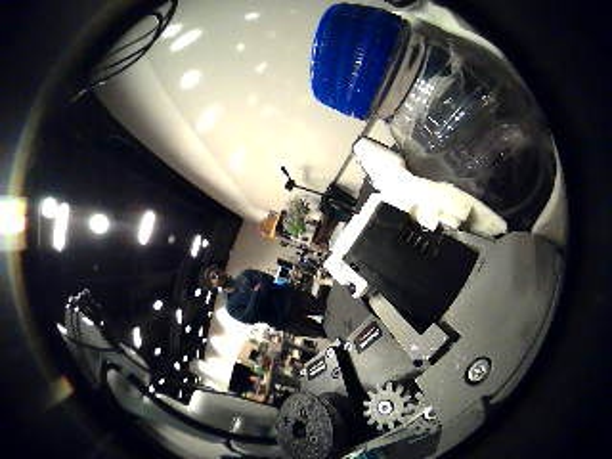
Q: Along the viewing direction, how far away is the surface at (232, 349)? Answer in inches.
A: 183.9 in or so.
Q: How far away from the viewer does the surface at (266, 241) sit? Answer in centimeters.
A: 670.8 cm.
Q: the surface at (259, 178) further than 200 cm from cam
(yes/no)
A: no
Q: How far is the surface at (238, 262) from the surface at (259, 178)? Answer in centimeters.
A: ~582.3 cm
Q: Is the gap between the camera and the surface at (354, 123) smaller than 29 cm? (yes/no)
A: no
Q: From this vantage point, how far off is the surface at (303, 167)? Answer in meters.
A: Approximately 1.135 m.
